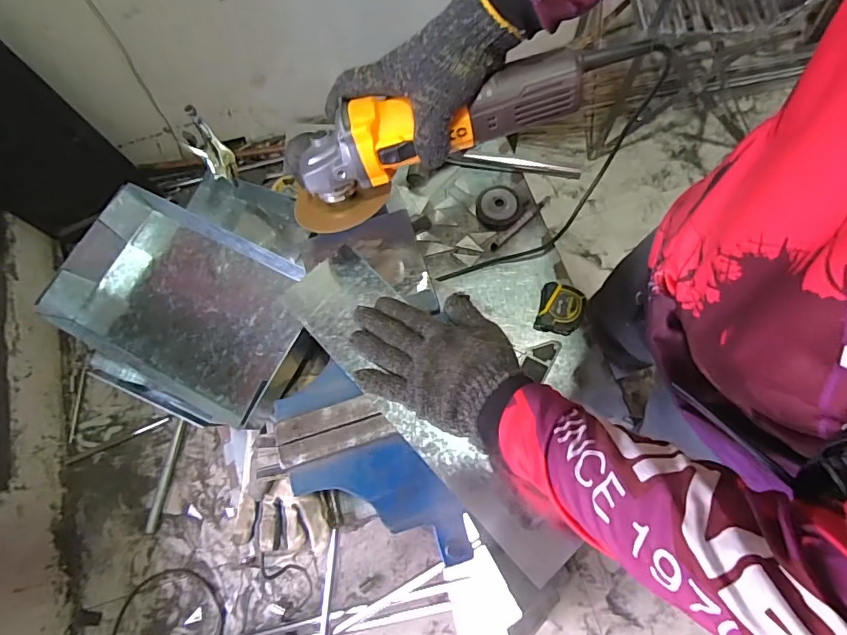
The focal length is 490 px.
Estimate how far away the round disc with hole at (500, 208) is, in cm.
85.8
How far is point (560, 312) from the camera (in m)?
0.751
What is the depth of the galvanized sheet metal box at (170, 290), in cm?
75.0
